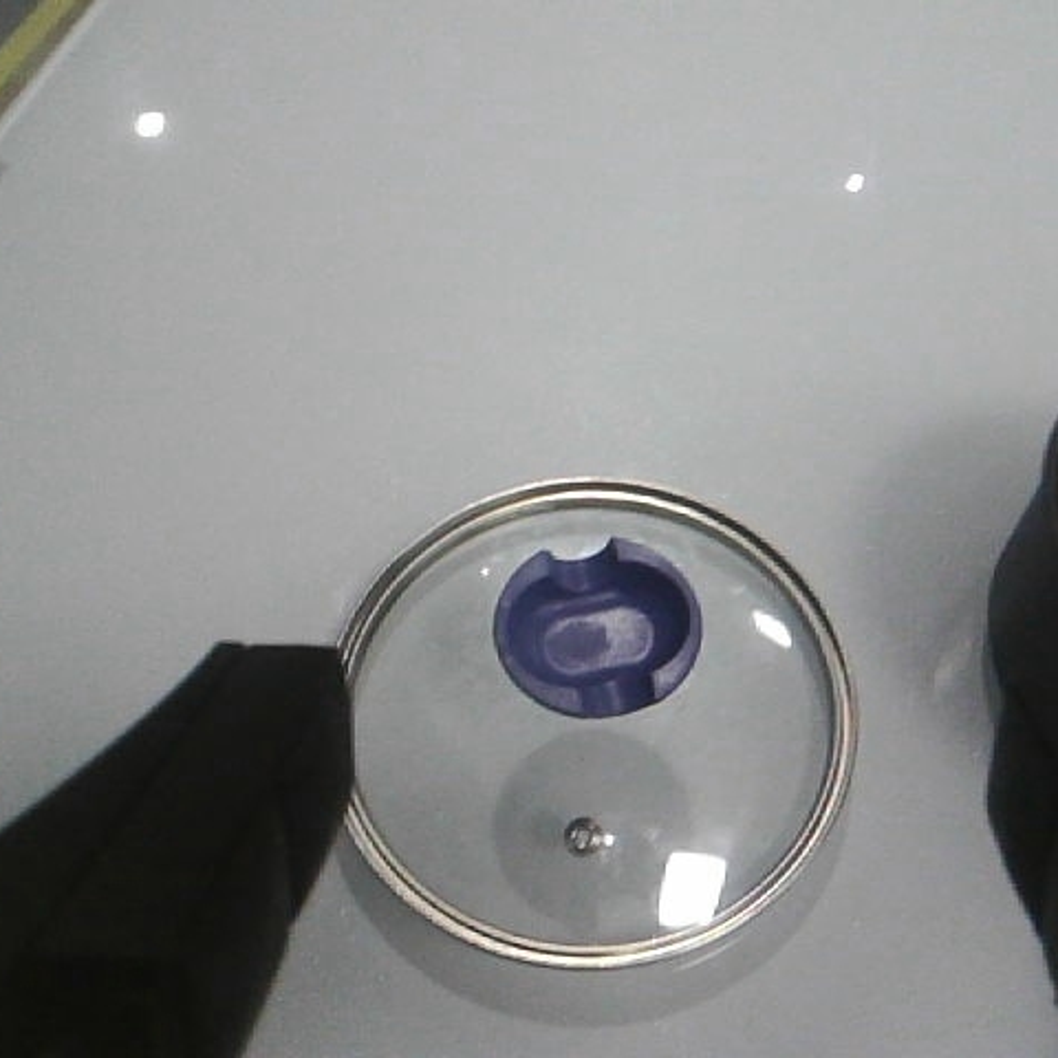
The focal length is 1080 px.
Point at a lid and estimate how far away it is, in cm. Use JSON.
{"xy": [600, 682], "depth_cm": 31.0}
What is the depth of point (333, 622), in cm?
37.3
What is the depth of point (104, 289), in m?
0.46
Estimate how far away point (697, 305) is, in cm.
47.6
